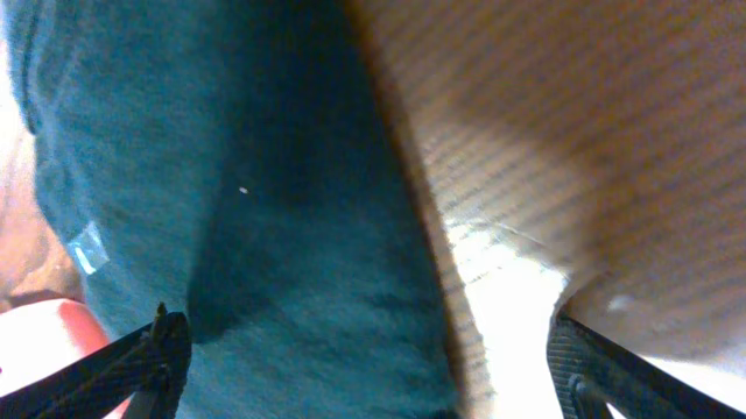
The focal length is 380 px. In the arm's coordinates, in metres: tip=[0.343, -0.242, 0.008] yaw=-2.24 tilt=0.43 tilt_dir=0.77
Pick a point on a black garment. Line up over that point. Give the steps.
Black garment: pixel (213, 147)
Going straight down, the gripper lands at: (388, 317)
Error right in the image: about -0.056 m
Error up in the image: about 0.043 m
Image right, in the arm's axes = (cos(yaw), sin(yaw)) = (cos(-2.24), sin(-2.24)) = (-0.620, -0.784)
Image up, in the arm's axes = (-sin(yaw), cos(yaw)) = (0.784, -0.620)
Move = error right * image right + error up * image up = -0.056 * (-0.620, -0.784) + 0.043 * (0.784, -0.620) = (0.068, 0.017) m
Target = tip + move = (0.343, -0.242) + (0.068, 0.017) = (0.411, -0.225) m
Distance to move = sqrt(0.068^2 + 0.017^2) = 0.070 m
Lined up before moving (within 0.02 m)? 0.070 >= 0.02, so no
